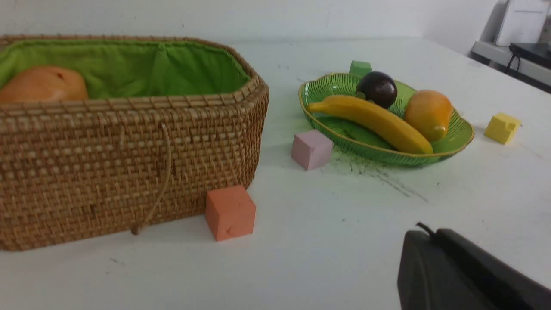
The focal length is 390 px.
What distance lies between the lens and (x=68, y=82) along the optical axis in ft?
1.169

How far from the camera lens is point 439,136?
1.743ft

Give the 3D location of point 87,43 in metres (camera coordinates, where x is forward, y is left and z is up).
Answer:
(0.387, 0.189, 0.116)

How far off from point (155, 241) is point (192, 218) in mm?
40

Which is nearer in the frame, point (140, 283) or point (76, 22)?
point (140, 283)

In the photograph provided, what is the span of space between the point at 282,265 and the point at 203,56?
24.4 cm

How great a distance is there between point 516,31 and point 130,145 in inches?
49.94

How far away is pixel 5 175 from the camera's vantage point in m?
0.267

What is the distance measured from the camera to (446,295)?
8.4cm

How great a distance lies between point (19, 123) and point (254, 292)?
0.680 feet

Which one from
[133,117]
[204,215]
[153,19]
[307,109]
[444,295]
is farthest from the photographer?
[153,19]

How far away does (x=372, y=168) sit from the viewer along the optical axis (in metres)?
0.490

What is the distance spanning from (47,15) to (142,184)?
0.479 m

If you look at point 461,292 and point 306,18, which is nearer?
point 461,292

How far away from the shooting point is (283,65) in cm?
74.7

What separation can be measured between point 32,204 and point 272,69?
50.9 cm

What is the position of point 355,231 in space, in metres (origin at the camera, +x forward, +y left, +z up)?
(0.387, -0.077, -0.071)

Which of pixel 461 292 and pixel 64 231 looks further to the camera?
pixel 64 231

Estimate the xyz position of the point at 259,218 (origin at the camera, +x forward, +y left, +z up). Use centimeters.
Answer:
(38.2, 1.8, -5.8)

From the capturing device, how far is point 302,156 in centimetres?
46.5

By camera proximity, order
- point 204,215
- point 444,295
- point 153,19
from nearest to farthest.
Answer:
point 444,295, point 204,215, point 153,19

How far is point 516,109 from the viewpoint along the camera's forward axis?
2.424ft

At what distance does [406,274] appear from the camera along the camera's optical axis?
0.361 ft
